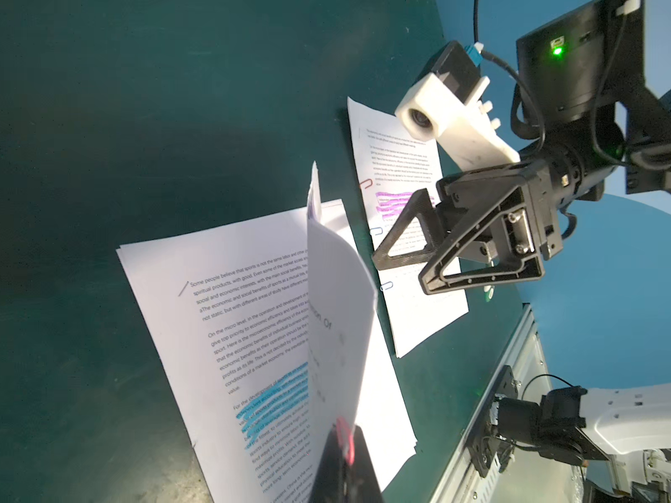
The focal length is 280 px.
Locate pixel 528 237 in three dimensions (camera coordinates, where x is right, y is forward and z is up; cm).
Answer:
(12.4, 17.8, 0.8)

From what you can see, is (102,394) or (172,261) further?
(172,261)

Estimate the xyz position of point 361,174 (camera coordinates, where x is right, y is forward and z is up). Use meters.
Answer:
(0.033, 0.349, 0.086)

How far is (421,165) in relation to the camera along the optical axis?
0.441 metres

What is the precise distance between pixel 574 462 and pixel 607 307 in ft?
1.094

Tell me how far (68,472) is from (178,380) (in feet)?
0.218

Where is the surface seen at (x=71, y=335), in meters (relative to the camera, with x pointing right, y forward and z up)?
(-0.155, 0.167, -0.046)

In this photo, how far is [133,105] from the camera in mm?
210

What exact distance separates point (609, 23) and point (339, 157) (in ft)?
0.754

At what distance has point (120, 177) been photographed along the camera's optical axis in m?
0.197

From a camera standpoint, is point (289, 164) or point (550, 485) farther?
point (550, 485)

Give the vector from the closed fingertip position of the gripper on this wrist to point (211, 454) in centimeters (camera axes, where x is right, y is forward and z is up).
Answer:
(-9.3, 10.8, -8.2)

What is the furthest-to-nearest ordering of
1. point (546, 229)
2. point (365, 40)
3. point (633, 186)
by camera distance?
1. point (365, 40)
2. point (633, 186)
3. point (546, 229)

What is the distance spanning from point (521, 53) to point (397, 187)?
0.186 m

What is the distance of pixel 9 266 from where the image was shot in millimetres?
158

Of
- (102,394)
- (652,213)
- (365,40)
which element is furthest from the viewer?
(652,213)

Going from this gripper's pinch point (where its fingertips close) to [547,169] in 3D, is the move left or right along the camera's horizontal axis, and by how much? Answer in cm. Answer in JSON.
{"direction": "right", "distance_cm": 13.5}

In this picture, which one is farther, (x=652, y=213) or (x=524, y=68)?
(x=652, y=213)

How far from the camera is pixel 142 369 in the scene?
0.606 ft

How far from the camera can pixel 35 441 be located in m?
0.150

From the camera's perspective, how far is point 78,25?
0.199 m

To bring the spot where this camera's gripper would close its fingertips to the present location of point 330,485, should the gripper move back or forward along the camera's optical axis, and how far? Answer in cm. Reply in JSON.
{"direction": "back", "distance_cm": 2.8}

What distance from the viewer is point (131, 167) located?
0.664ft

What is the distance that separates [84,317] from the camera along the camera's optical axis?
0.173 m

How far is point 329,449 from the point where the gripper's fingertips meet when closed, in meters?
0.016

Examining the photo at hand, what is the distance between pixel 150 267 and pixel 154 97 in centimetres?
11.8

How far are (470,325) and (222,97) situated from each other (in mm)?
459
